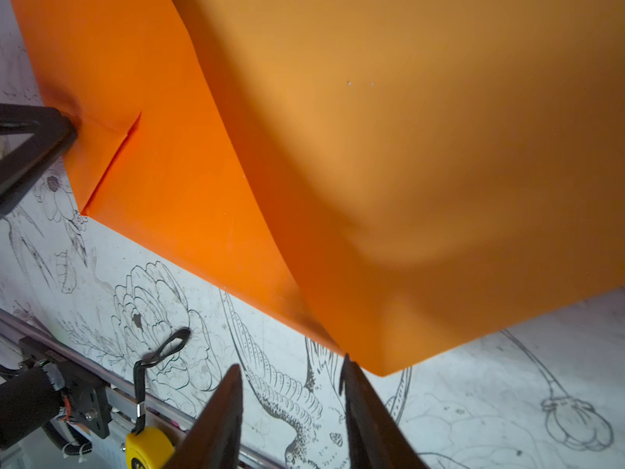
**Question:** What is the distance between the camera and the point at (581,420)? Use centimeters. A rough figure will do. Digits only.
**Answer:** 11

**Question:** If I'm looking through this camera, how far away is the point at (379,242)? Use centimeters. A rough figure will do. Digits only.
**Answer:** 12

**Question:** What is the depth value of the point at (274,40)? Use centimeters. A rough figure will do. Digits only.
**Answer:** 11

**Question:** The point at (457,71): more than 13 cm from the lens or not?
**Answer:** nope

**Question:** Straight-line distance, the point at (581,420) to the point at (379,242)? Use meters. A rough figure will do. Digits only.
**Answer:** 0.10

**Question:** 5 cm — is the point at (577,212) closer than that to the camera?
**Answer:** nope

